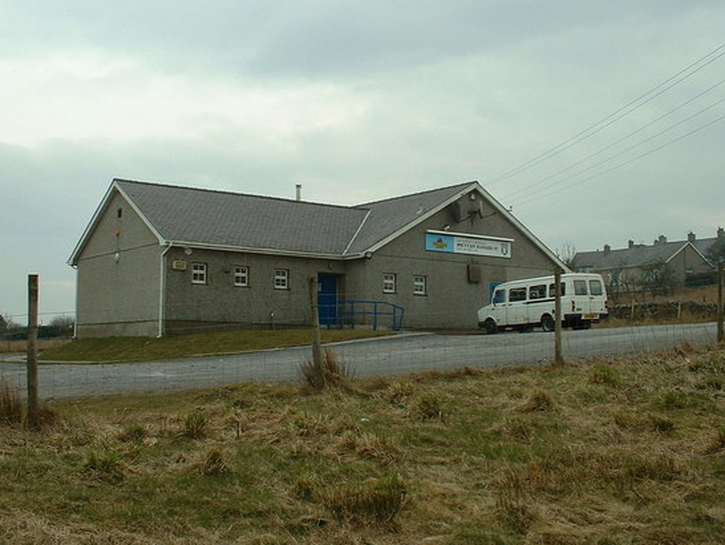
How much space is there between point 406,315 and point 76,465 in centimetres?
2702

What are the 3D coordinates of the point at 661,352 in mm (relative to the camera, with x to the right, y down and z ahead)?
(5144, 1381, 14735)

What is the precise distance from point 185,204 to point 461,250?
465 inches

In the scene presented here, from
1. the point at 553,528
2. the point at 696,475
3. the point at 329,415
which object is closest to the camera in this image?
the point at 553,528

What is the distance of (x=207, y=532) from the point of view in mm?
6203

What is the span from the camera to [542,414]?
10.2 m

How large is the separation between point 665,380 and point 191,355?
15335 millimetres

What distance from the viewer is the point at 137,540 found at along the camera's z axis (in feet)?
19.5

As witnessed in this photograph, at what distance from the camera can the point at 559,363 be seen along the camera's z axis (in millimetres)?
13848

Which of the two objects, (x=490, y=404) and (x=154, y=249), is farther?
(x=154, y=249)

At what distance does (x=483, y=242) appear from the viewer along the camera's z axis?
37494 millimetres

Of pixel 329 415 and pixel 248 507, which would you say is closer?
pixel 248 507

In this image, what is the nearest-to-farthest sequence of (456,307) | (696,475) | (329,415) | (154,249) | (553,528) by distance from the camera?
(553,528), (696,475), (329,415), (154,249), (456,307)

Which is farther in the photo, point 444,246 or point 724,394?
point 444,246

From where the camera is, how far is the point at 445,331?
3385 centimetres

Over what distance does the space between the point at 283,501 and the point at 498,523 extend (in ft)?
5.69

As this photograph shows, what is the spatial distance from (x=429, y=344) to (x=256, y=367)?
5.54 meters

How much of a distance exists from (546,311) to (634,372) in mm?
16470

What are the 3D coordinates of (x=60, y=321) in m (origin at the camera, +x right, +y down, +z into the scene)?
(-14.29, 2.29, 39.93)

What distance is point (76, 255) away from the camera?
37849mm

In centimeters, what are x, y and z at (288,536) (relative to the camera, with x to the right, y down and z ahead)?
(-53, 188, 607)

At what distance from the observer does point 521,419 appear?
9771 mm

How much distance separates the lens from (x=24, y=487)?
711 cm
